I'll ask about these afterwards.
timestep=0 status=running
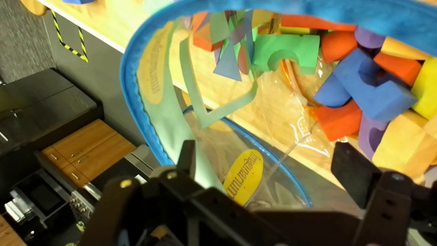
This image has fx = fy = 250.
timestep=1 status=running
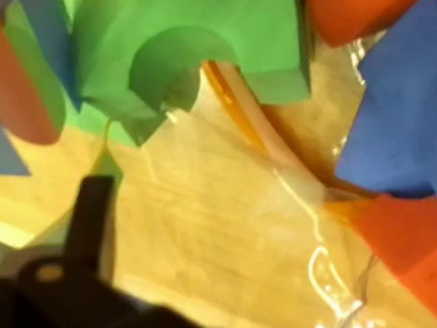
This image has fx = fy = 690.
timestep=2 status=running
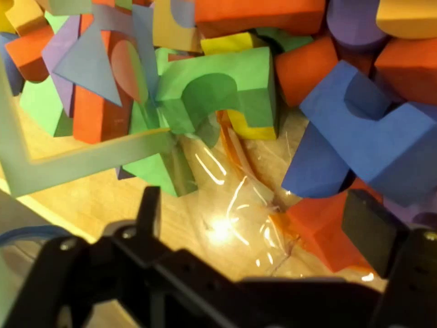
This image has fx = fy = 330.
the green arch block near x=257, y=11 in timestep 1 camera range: 0.22 m.
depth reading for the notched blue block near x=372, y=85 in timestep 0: 0.26 m.
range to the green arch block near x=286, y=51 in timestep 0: 0.30 m.
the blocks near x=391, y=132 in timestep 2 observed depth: 0.17 m.
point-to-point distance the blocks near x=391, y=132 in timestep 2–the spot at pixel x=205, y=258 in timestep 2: 0.23 m.
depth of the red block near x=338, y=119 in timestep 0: 0.33 m.
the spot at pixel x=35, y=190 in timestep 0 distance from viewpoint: 2.23 m.
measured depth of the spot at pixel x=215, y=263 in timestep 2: 0.34 m.
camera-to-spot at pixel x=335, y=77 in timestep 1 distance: 0.29 m.
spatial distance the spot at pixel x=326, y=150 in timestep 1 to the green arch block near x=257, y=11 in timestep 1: 0.11 m.
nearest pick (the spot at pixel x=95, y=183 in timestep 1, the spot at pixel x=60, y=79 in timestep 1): The spot at pixel x=95, y=183 in timestep 1.
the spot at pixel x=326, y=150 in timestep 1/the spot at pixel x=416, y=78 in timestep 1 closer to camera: The spot at pixel x=416, y=78 in timestep 1.
